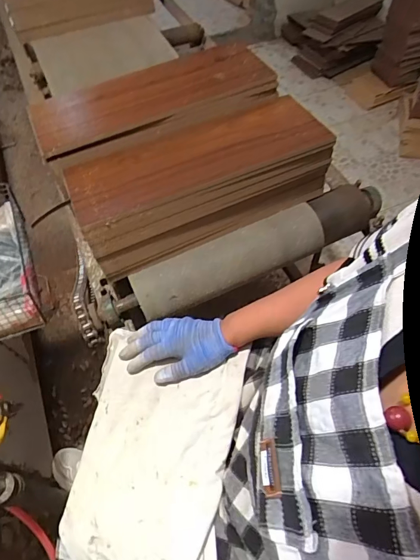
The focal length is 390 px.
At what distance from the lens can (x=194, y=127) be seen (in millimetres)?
743

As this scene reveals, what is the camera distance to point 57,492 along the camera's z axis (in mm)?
759

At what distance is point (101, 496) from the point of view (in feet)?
1.636

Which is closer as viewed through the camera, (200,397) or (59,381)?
(200,397)

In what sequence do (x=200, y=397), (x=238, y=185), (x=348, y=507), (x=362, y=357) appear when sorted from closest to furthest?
1. (x=348, y=507)
2. (x=362, y=357)
3. (x=200, y=397)
4. (x=238, y=185)

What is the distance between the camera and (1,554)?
3.575 ft

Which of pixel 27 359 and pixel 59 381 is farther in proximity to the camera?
pixel 59 381

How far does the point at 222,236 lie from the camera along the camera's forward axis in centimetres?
76.1

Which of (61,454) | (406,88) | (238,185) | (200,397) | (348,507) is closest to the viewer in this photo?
(348,507)

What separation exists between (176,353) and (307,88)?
7.972 ft

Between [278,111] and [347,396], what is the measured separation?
2.090 feet

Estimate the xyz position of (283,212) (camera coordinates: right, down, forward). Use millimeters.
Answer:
(150, -138, 795)

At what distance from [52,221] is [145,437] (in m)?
1.418

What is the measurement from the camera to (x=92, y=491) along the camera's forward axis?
50.5 centimetres

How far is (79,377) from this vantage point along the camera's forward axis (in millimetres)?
1351

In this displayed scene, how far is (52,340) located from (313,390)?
1372mm

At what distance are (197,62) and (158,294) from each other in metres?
0.493

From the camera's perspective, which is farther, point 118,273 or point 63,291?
point 63,291

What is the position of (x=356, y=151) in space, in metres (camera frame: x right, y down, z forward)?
(0.774, -0.676, 2.041)

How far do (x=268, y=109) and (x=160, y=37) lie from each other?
33.23 inches

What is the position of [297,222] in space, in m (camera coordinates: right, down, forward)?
(0.176, -0.116, 0.780)

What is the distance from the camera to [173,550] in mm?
455

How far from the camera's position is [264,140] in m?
0.710
